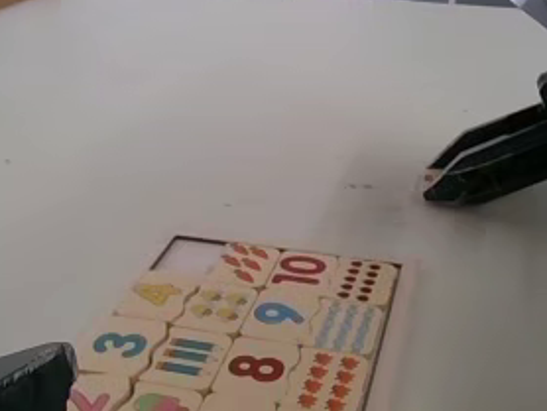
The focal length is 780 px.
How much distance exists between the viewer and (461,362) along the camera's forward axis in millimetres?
300

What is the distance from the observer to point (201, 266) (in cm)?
35.7

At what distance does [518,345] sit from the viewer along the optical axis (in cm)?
31.1

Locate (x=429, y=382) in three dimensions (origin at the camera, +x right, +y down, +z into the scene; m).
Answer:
(0.059, 0.067, 0.290)

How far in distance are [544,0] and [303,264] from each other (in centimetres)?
17.0

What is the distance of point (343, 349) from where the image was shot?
301 mm

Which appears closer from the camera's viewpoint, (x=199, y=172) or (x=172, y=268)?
(x=172, y=268)

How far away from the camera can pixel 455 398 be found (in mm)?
282

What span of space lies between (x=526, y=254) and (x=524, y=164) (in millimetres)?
47

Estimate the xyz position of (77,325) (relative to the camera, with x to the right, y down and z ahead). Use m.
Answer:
(-0.082, 0.050, 0.319)

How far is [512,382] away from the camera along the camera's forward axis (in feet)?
0.953

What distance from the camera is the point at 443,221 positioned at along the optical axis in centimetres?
40.7

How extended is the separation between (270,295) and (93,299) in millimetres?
77

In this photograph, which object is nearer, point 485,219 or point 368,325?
point 368,325

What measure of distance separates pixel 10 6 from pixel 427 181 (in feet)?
1.845

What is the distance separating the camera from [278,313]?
1.062 feet

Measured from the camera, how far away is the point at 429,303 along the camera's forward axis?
33.8cm

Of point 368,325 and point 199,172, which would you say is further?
point 199,172

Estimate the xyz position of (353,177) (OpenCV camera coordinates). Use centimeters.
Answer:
(4.6, -1.5, 45.4)

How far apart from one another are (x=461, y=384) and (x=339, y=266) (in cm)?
8.9

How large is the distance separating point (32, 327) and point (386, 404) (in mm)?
148
